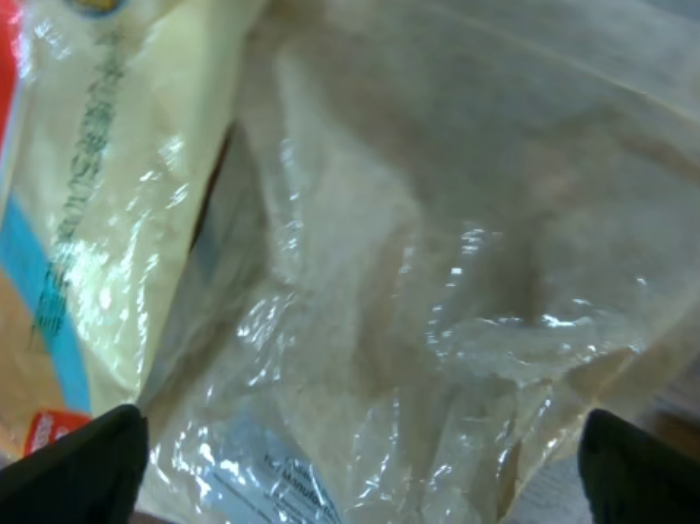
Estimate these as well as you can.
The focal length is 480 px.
> The white label at x=263, y=480: how do the jaws need to move on all three axes to get there? Say it as you would aloud.
Left by one inch, down by two inches, forward by one inch
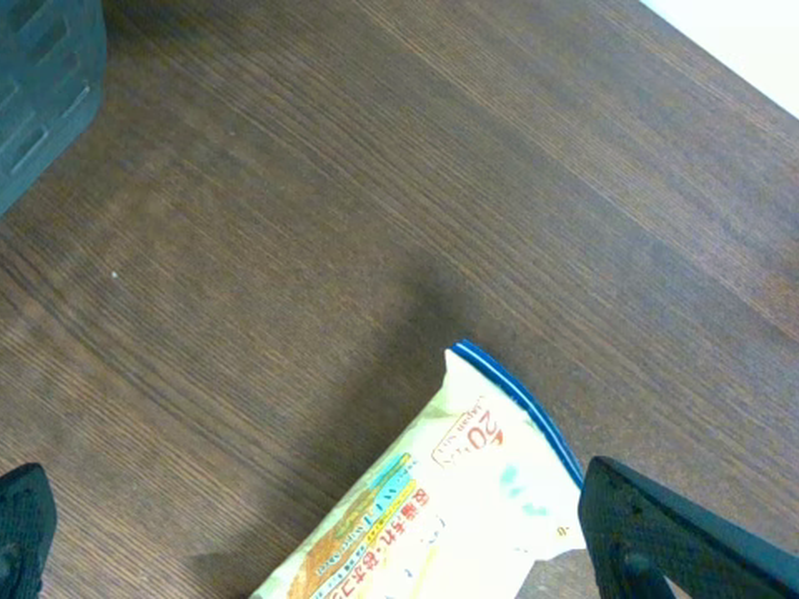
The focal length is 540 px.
> The packet at x=455, y=513: how do the jaws need to move on all three axes to get there? Say it as you would aloud.
Right by three inches, down by five inches, forward by five inches
